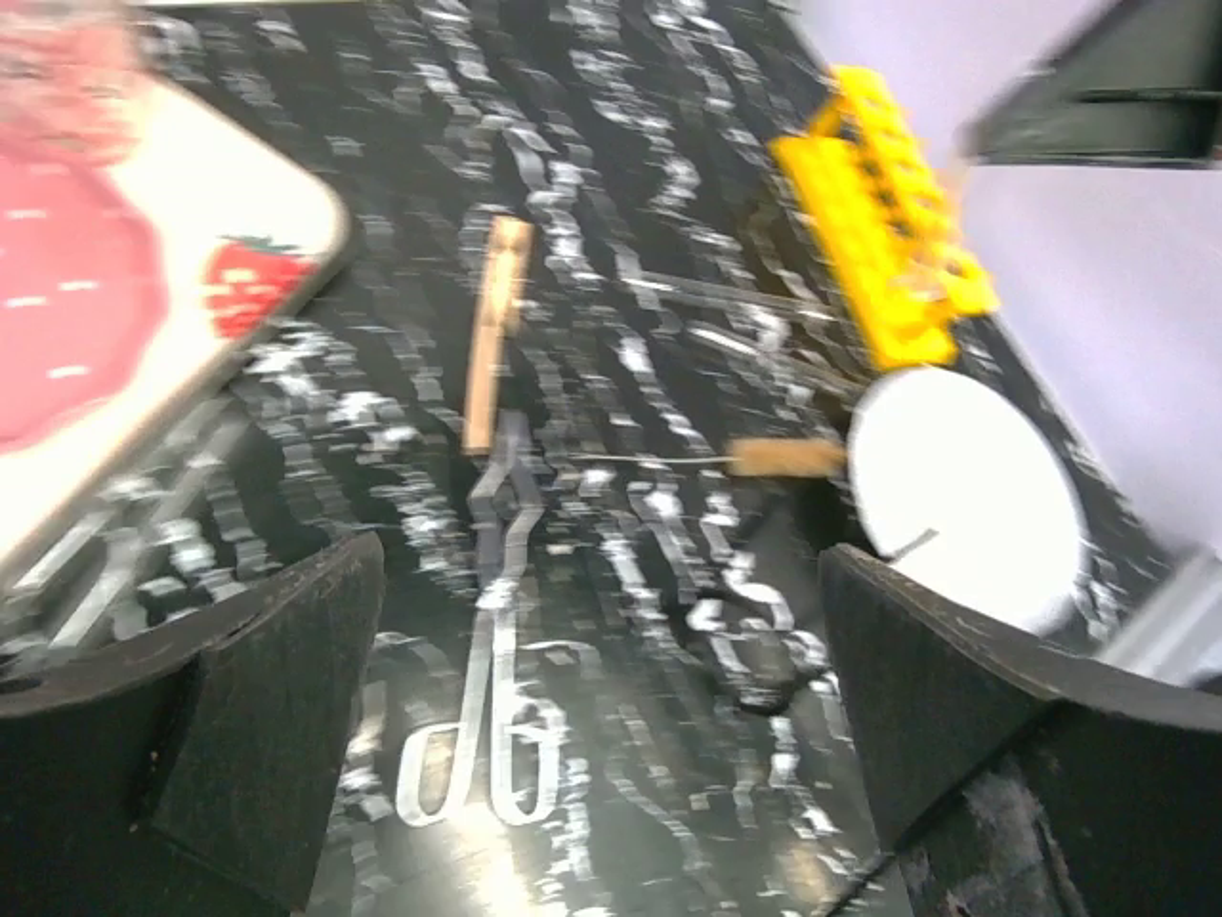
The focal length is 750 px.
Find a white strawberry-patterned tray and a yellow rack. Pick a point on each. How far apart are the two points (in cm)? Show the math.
White strawberry-patterned tray: pixel (146, 266), depth ≈ 40.8 cm
Yellow rack: pixel (854, 199), depth ≈ 64.8 cm
Difference across the image ≈ 48.6 cm
Depth difference = 64.8 - 40.8 = 24.0 cm
Total distance = sqrt(difference across the image^2 + depth difference^2) = sqrt(48.6^2 + 24.0^2) = 54.2 cm
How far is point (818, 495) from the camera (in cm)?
54.0
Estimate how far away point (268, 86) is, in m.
0.501
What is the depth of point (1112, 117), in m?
0.273
